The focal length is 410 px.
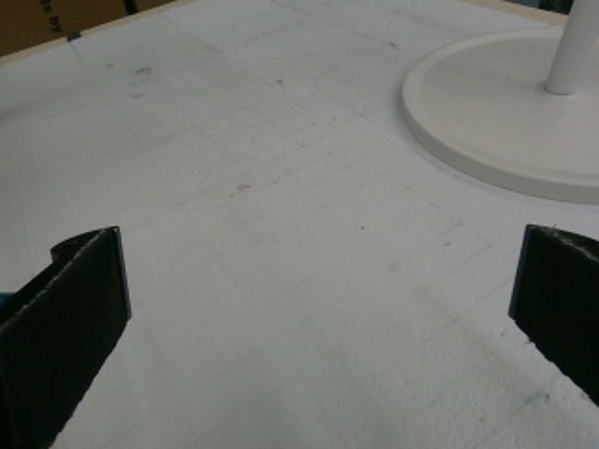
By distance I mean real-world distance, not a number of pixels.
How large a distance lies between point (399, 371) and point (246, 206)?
0.429ft

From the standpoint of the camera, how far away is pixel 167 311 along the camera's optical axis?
20.0cm

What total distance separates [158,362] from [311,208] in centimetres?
11.8

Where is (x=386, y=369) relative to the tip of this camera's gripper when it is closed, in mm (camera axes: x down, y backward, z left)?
(53, -57, -34)

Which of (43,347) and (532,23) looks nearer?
(43,347)

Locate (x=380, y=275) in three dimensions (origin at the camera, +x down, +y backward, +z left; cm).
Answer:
(2.5, -20.3, -4.0)

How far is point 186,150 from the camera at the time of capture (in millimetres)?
301

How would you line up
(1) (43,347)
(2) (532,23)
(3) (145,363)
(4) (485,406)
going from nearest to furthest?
(1) (43,347), (4) (485,406), (3) (145,363), (2) (532,23)

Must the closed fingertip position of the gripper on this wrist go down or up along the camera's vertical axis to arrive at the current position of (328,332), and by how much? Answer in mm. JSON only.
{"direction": "down", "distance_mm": 42}

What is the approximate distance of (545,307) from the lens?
0.09 meters

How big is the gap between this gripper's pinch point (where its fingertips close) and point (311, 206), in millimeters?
133

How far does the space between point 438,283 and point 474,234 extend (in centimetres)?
3.9

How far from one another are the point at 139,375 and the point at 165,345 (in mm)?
17

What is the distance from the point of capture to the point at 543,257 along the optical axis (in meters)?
0.09

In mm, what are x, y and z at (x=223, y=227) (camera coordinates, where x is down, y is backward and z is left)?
(2, -238, 45)

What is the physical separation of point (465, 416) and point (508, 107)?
0.687 ft

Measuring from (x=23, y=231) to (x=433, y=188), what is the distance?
261 mm

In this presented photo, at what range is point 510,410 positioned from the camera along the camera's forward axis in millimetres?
154

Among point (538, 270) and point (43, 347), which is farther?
point (538, 270)

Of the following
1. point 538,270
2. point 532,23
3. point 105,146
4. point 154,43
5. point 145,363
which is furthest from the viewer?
point 154,43

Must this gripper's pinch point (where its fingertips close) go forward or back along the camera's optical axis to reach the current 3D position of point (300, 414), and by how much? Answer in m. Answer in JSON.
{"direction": "forward", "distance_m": 0.046}

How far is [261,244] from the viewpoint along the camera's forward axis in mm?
226

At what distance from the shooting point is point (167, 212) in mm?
254

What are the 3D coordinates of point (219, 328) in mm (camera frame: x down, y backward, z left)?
(49, -190, 38)

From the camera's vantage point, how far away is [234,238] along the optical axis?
0.23m

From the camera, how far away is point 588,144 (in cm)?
24.3

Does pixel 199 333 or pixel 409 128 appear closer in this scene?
pixel 199 333
